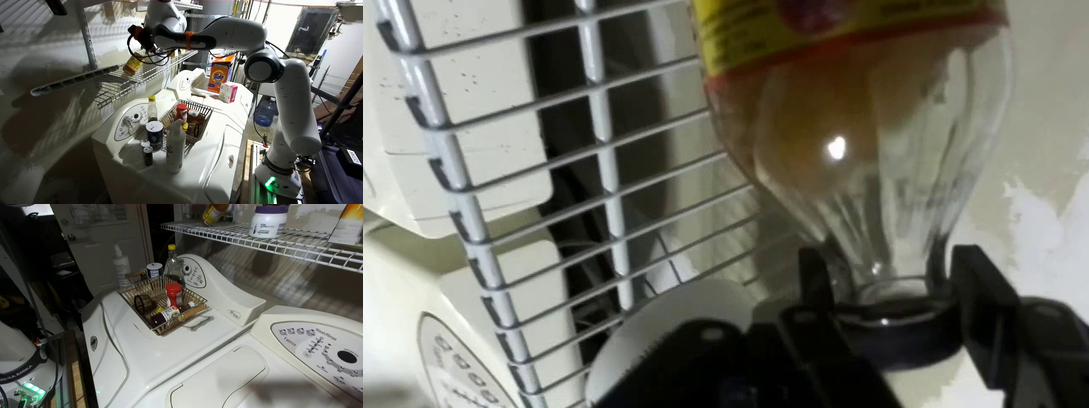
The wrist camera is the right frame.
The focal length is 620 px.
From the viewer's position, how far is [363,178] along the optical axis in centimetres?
47.8

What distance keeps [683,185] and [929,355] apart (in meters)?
0.775

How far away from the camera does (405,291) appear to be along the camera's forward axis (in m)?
0.554

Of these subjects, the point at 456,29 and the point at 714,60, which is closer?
the point at 714,60

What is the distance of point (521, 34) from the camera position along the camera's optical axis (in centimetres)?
19.2

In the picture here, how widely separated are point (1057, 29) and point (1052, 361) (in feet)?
1.018

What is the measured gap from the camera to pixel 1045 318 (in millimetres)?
118

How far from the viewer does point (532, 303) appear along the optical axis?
0.563 metres

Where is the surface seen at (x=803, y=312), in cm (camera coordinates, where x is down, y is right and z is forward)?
(2.2, 1.6, 12.5)

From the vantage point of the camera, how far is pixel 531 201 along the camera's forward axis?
1.741ft

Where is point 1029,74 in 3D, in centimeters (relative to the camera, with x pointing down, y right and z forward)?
(-8.1, 18.9, 37.1)

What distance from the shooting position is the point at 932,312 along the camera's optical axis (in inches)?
5.64

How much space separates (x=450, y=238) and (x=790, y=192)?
18.02 inches

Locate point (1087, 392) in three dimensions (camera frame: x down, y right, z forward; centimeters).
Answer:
(2.9, 5.4, 8.9)

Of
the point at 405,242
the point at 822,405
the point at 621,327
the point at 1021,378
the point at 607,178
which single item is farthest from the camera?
the point at 405,242

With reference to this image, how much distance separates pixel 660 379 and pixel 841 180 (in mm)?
61

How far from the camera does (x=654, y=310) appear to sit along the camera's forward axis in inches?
11.48

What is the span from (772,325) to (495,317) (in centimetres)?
17.4

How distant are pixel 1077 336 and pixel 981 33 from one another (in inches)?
2.55

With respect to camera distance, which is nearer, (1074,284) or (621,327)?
(621,327)

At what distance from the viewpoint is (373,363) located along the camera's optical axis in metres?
0.636

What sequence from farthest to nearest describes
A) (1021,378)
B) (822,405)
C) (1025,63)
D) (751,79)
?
(1025,63) > (751,79) > (1021,378) > (822,405)

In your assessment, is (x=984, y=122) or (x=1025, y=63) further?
(x=1025, y=63)
